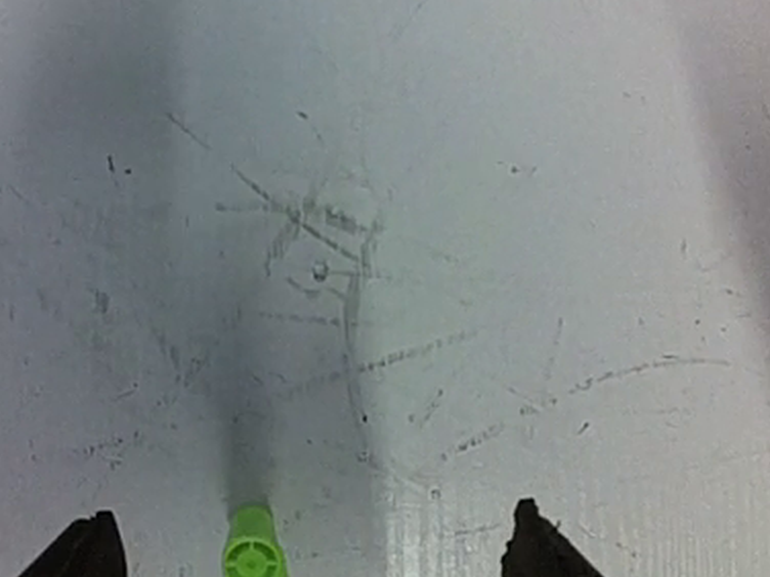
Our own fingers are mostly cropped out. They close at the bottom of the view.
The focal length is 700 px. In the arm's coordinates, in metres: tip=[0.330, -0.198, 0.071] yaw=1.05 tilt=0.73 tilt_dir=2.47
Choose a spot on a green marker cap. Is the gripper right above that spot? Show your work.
Green marker cap: pixel (254, 549)
Spot straight below the gripper: (281, 486)
Gap right in the image ~ -0.009 m
Gap up in the image ~ -0.009 m
Image right, in the arm's axes = (cos(yaw), sin(yaw)) = (cos(1.05), sin(1.05)) = (0.498, 0.867)
Image up, in the arm's axes = (-sin(yaw), cos(yaw)) = (-0.867, 0.498)
Move = gap right * image right + gap up * image up = -0.009 * (0.498, 0.867) + (-0.009) * (-0.867, 0.498) = (0.003, -0.012) m
Goal = tip + move = (0.330, -0.198) + (0.003, -0.012) = (0.333, -0.210) m
Length of the move = sqrt(0.003**2 + (-0.012)**2) = 0.012 m
Lined up (within 0.02 m)? 0.012 < 0.02, so yes
